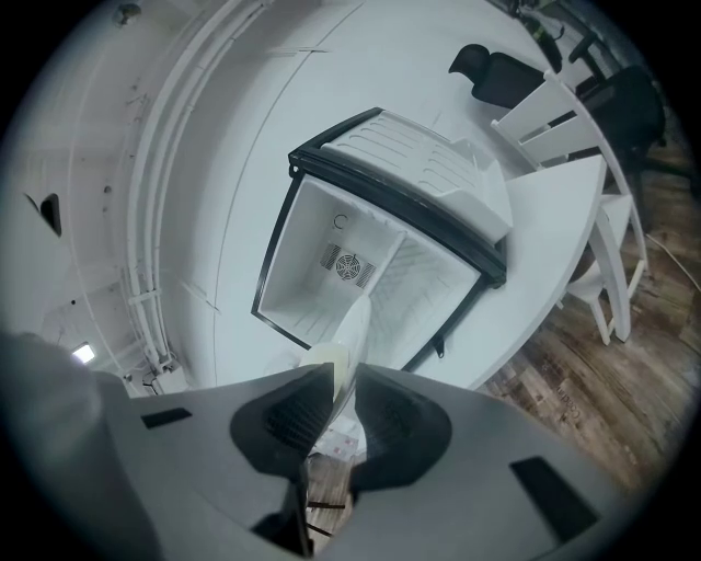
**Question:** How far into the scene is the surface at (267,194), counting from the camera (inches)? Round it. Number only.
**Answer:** 40

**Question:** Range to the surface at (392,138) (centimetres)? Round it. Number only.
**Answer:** 33

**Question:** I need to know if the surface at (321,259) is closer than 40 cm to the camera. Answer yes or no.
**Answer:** no

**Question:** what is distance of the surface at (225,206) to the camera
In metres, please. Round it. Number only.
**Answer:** 1.10

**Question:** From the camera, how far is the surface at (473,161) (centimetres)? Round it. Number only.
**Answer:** 35

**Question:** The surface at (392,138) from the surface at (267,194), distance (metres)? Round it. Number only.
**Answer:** 0.97

